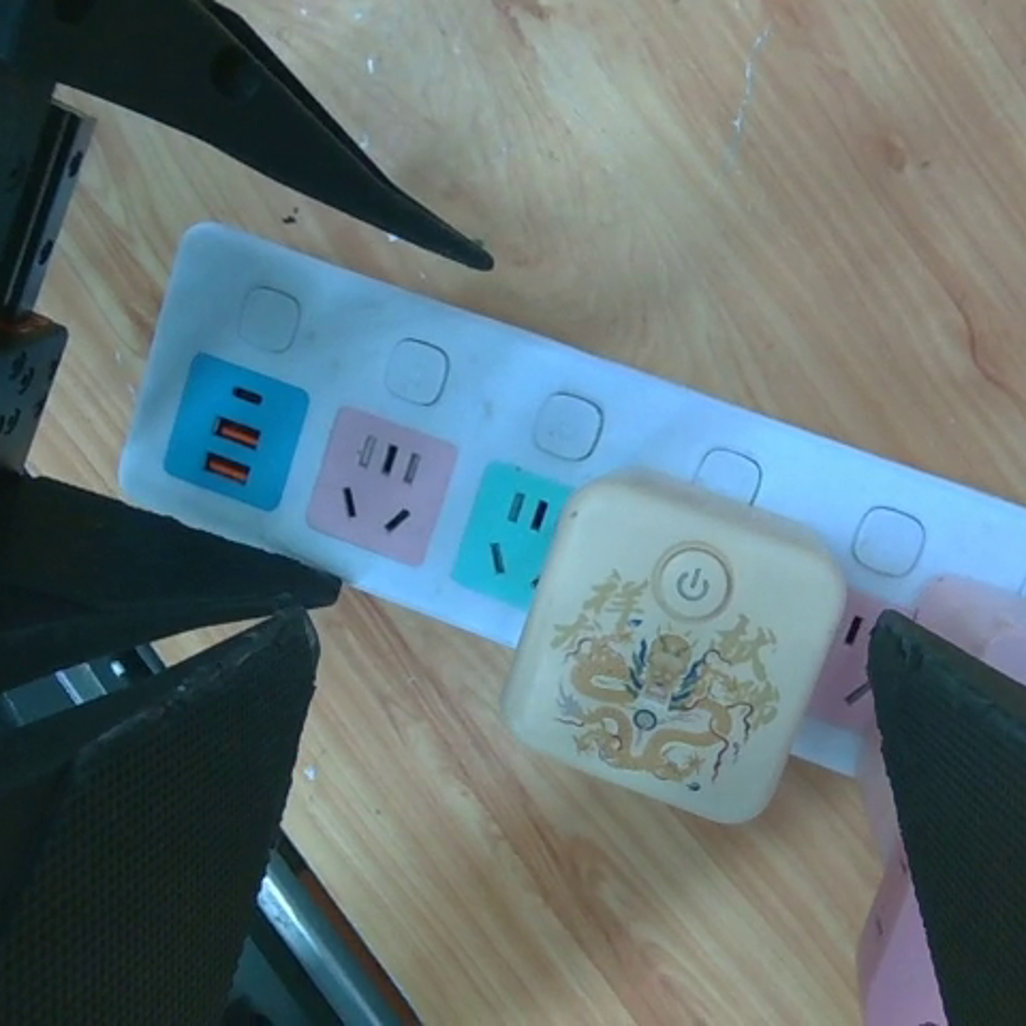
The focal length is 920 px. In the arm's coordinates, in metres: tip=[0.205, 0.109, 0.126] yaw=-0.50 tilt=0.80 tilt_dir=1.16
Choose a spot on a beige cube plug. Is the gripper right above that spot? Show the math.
Beige cube plug: at (689, 599)
Going straight down, the gripper lands at: (607, 602)
Offset right in the image ≈ 0.016 m
Offset up in the image ≈ 0.002 m
Image right, in the arm's axes = (cos(yaw), sin(yaw)) = (cos(-0.50), sin(-0.50)) = (0.878, -0.479)
Image up, in the arm's axes = (-sin(yaw), cos(yaw)) = (0.479, 0.878)
Move = offset right · image right + offset up · image up = 0.016 · (0.878, -0.479) + 0.002 · (0.479, 0.878) = (0.015, -0.006) m
Target = tip + move = (0.205, 0.109) + (0.015, -0.006) = (0.220, 0.103) m
Length of the move = √(0.015² + (-0.006)²) = 0.016 m
Lined up (within 0.02 m)? 0.016 < 0.02, so yes
